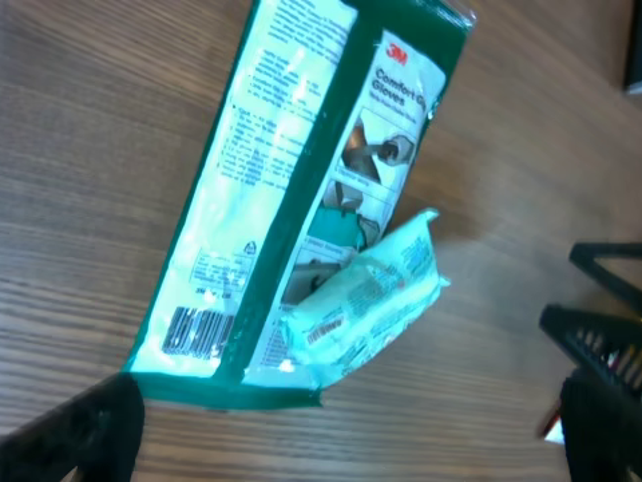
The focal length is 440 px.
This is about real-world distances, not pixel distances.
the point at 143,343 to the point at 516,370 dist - 33 centimeters
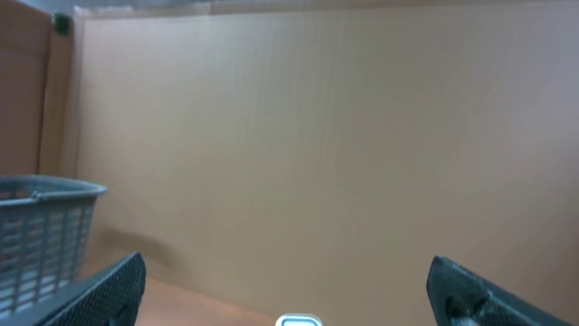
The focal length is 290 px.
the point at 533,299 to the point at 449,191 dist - 23 centimeters
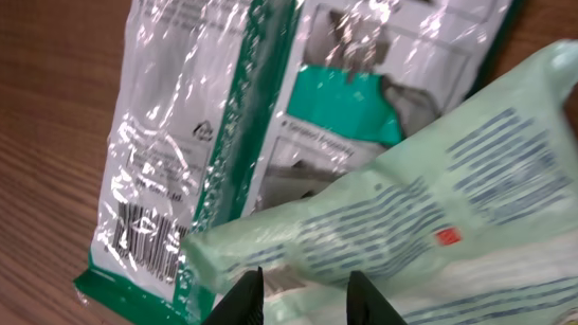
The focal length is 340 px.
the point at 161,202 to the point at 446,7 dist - 13 centimeters
